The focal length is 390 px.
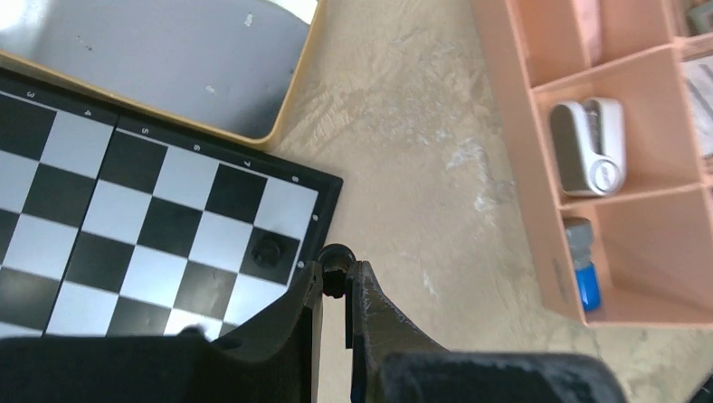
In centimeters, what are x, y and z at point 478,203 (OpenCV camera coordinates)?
(9.0, 0.2, 28.7)

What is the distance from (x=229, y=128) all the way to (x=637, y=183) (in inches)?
10.45

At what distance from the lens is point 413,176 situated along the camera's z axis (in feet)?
0.918

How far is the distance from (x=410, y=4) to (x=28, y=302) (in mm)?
310

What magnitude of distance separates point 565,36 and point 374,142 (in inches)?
5.44

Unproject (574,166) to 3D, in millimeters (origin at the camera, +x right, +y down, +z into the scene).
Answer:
(141, -23, 248)

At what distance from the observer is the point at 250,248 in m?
0.247

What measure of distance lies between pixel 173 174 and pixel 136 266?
0.060 meters

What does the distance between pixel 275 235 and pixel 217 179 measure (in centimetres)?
5.0

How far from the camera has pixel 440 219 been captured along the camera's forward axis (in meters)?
0.283

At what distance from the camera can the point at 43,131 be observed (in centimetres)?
22.9

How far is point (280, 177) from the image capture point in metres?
0.250

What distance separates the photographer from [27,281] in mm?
227

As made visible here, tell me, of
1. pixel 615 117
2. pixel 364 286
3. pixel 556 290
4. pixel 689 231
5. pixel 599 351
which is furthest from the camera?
pixel 599 351

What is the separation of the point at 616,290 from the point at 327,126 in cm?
24.0

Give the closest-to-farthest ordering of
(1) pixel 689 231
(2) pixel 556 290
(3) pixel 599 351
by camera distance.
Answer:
1. (1) pixel 689 231
2. (2) pixel 556 290
3. (3) pixel 599 351

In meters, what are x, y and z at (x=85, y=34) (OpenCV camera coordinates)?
(-0.170, -0.105, 0.245)

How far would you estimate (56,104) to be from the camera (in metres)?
0.230

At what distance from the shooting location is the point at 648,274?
0.254 meters

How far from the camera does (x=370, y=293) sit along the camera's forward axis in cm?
10.7

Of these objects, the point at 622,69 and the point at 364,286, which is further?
the point at 622,69

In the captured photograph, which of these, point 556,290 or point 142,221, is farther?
point 556,290
